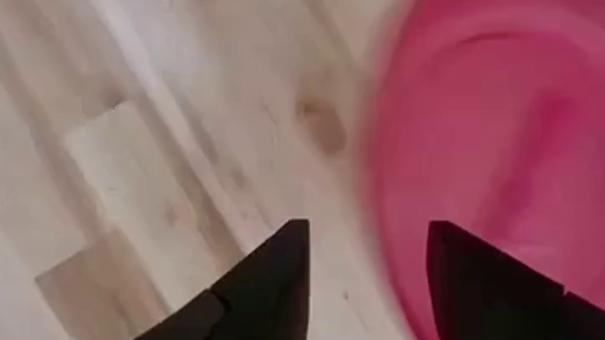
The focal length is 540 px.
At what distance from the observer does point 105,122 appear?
25.7 centimetres

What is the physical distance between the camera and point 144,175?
0.26 meters

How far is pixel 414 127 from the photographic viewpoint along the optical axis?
28.1 centimetres

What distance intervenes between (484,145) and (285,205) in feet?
0.36

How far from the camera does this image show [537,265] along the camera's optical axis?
28.7 centimetres

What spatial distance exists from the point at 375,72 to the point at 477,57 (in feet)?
0.19

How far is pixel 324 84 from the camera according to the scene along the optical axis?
0.27m

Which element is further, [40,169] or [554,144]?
[554,144]

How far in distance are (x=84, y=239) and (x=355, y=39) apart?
16.4cm

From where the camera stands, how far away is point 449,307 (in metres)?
0.09

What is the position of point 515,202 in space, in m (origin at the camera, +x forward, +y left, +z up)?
(0.286, -0.115, -0.017)

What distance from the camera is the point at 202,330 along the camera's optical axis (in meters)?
0.07

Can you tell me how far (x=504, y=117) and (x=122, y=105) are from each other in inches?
7.68

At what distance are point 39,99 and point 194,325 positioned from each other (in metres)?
0.22

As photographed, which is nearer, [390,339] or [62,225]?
[62,225]

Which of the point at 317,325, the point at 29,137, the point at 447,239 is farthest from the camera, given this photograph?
the point at 317,325

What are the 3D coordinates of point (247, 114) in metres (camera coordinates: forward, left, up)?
(0.267, 0.027, 0.028)

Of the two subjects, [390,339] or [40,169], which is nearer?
[40,169]

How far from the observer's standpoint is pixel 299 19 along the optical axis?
0.27 metres

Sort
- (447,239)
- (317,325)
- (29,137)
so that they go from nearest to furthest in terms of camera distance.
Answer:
(447,239), (29,137), (317,325)

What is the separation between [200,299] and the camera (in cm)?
7.2

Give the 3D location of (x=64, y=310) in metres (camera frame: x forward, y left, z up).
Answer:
(0.256, 0.111, -0.065)

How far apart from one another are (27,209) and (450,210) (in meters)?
0.21
